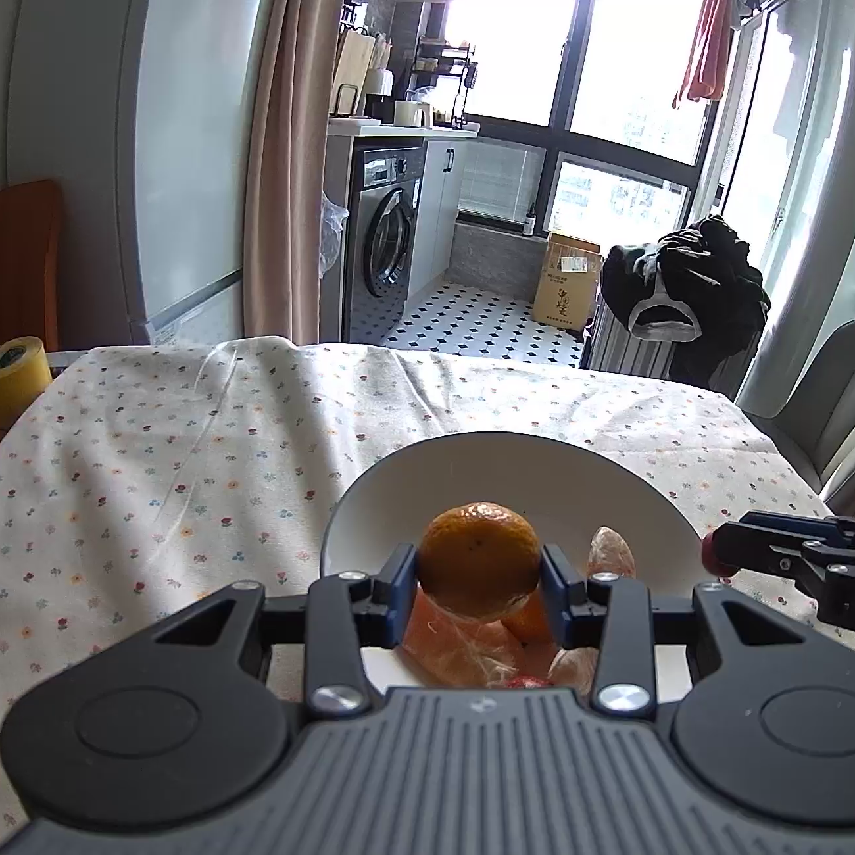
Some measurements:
Question: Is the smaller orange fruit near <477, 553> thinner than 1.3 centimetres in width?
A) Yes B) No
Answer: B

Question: Moving the smaller orange fruit near <477, 553> so it sits at the white bowl near <564, 488>: farther from the camera, or closer to the camera?
A) closer B) farther
Answer: B

Question: Which way does the white bowl near <564, 488> need to move, left or right, to be horizontally centred in the photo?
A) right B) left
Answer: B

